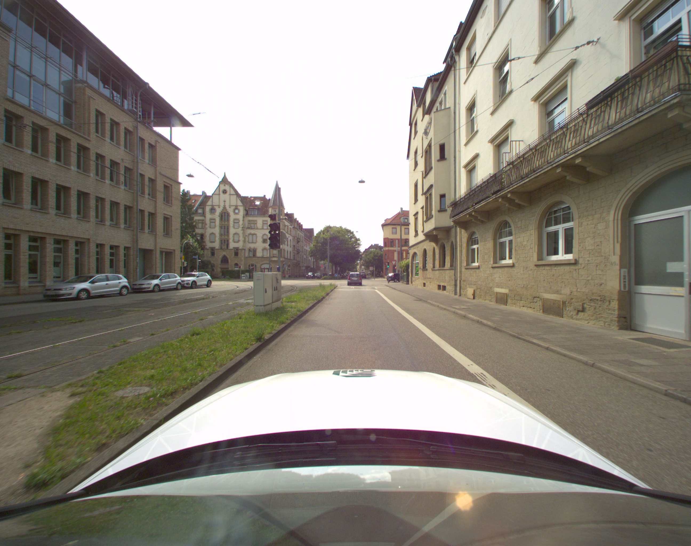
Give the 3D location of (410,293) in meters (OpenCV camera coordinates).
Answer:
(4.34, 1.59, 18.65)

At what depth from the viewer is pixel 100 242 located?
19.7m

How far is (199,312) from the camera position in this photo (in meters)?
9.69

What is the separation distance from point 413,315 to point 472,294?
6.57 meters

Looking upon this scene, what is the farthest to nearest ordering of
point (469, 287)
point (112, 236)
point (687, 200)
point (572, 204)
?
1. point (112, 236)
2. point (469, 287)
3. point (572, 204)
4. point (687, 200)

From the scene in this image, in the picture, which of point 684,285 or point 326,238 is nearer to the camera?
point 684,285

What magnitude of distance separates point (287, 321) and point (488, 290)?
9972 millimetres

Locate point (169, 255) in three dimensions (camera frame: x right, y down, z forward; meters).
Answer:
(-19.29, -1.67, 27.55)

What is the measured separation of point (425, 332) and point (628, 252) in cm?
536

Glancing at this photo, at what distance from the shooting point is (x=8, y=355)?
4.66 meters

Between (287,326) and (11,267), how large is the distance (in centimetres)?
1973

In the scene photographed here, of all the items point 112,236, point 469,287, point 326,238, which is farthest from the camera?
point 326,238

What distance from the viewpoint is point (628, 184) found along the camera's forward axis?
619 cm

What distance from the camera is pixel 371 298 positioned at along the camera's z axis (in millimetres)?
15822

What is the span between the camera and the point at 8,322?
7.67 metres

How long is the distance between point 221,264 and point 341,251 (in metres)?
29.7

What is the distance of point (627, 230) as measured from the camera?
6422 mm

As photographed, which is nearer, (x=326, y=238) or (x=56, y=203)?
(x=56, y=203)

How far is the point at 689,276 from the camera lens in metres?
5.20

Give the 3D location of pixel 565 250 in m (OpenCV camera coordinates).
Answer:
(7.04, -0.68, 8.47)

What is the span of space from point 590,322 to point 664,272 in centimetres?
205

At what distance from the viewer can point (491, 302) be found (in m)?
12.3

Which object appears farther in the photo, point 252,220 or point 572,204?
point 252,220
